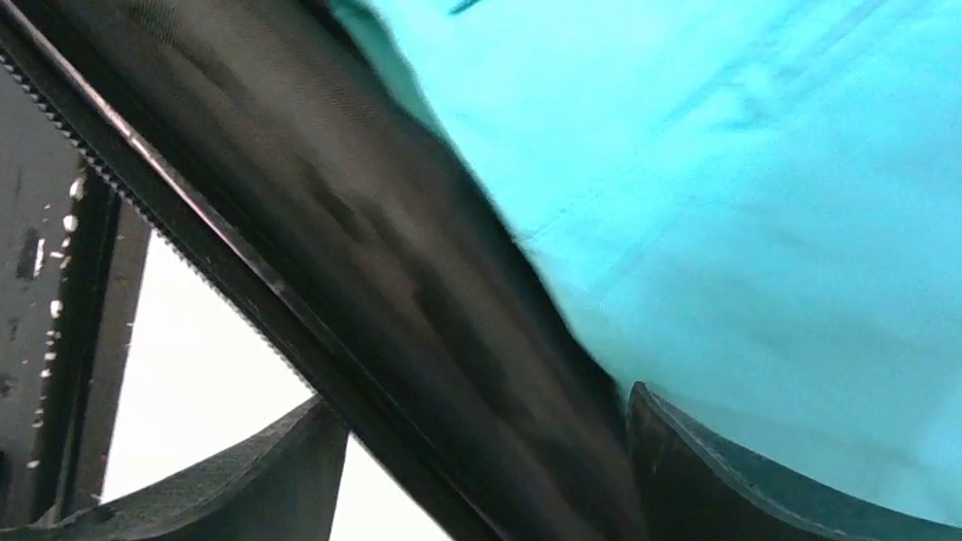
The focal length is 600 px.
<question>How far does the camera sit from the teal garment seen at (801,236) in inches? Reply in plain English.</question>
<answer>I'd say 5.5 inches.</answer>
<question>How far to the left or right of where the gripper is pointing is the teal garment seen at (801,236) in inches? Reply in plain English.</question>
<answer>2.9 inches to the right or so.</answer>
